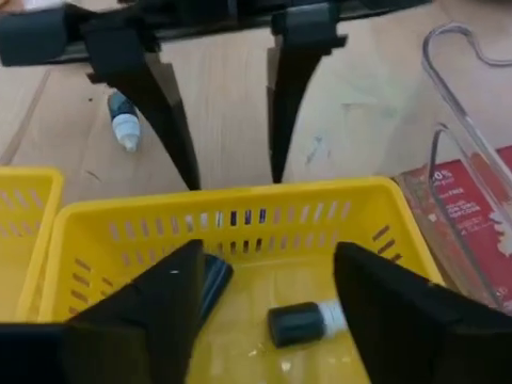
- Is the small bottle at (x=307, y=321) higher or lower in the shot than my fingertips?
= Lower
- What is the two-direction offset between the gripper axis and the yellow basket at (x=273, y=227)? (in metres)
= right: 0.009 / down: 0.021
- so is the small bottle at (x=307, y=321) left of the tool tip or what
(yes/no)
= No
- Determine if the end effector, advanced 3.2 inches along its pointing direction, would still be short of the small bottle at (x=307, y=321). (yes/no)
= No
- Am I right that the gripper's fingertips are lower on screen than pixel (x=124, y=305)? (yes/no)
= No
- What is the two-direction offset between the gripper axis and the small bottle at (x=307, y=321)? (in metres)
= right: 0.024 / down: 0.059
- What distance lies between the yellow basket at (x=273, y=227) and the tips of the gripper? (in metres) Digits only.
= 0.065
